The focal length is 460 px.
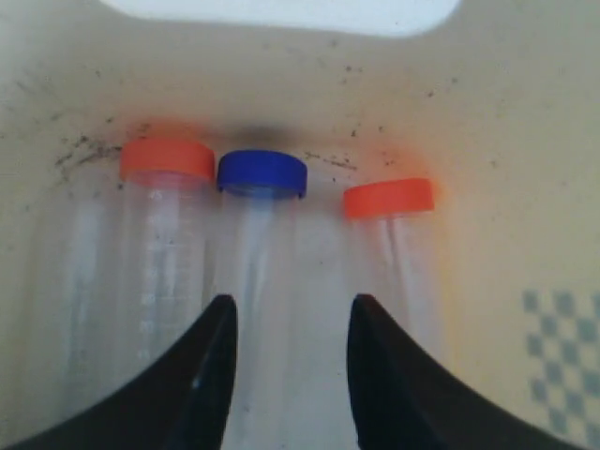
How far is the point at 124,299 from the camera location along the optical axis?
17.4 centimetres

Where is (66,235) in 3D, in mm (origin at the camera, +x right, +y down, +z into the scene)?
(-87, 11, 174)

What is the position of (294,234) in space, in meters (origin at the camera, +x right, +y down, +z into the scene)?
(-0.002, 0.012, 0.187)

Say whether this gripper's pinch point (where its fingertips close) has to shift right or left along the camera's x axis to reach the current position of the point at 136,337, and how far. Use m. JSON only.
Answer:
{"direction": "left", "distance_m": 0.060}

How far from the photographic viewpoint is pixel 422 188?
17.9 cm

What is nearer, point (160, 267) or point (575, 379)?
point (575, 379)

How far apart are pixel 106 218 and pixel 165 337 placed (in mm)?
50

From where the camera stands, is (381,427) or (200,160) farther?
(200,160)

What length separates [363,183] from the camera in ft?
0.637

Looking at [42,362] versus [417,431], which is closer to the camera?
[417,431]

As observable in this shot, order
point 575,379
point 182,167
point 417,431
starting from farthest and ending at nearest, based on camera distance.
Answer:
point 182,167 → point 575,379 → point 417,431

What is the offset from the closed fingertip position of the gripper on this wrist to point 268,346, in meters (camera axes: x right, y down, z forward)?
(-0.011, 0.023, 0.059)

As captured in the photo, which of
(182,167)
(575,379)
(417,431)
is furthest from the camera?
(182,167)

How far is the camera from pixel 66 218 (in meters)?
0.174

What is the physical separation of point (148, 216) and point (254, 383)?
7.6cm

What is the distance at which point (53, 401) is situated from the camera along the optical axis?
0.541 feet

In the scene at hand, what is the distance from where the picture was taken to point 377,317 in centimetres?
10.3

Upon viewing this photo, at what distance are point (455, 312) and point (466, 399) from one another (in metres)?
0.113

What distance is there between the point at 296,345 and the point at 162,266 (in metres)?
0.060

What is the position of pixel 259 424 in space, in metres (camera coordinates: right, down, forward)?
(-0.015, 0.082, 0.174)

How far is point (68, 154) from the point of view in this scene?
0.168 metres

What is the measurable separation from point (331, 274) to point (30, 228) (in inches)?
4.50

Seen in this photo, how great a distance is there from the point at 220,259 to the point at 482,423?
0.422 feet

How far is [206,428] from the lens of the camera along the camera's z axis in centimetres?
7.9

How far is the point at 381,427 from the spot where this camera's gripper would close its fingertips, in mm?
37

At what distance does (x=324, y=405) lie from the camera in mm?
179

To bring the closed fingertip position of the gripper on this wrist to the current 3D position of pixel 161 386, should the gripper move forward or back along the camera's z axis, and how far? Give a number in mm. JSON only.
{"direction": "back", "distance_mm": 45}
